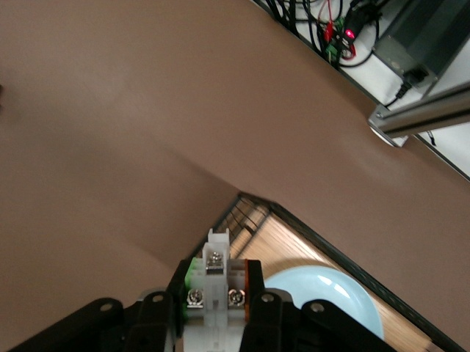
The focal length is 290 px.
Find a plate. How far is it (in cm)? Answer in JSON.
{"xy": [311, 282], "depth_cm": 34.2}
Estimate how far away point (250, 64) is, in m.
0.504
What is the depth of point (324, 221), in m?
0.516
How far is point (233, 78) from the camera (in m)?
0.501
